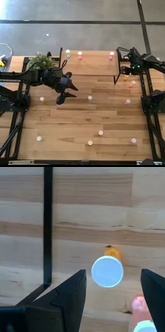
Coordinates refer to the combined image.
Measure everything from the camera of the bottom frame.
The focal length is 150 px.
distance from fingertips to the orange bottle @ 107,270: 1.3 cm
